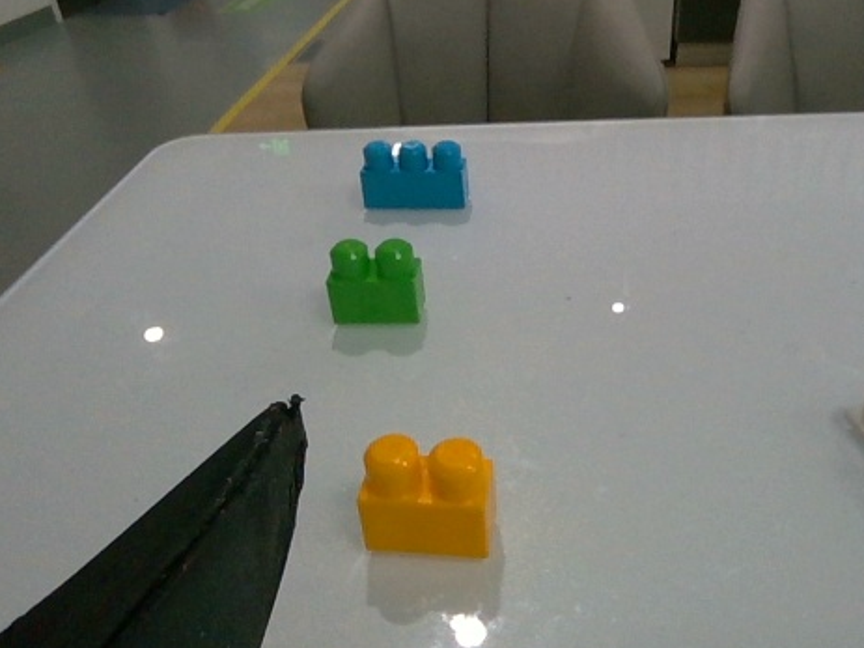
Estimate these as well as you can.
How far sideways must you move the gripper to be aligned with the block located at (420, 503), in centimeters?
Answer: left by 5.5
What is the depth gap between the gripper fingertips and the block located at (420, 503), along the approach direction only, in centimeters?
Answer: 16.7
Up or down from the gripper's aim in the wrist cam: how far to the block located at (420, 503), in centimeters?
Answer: down by 22.1
